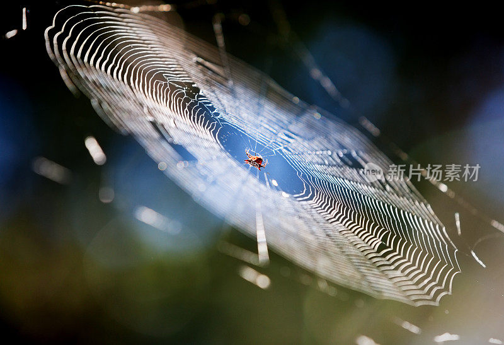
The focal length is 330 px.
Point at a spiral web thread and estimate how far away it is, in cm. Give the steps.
Position in the image: (275, 122)
Opposite edges: (55, 17), (448, 286)
Size in the image = √((448 − 55)² + (286 − 17)²) = 476 px
True size ≈ 20.0 cm
Distance from the camera = focal length × true size / size in the image = 330 × 20.0 / 476 = 13.9 cm
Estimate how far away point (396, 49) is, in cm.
13.2
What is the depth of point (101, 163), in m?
0.179
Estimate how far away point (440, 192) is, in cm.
14.5
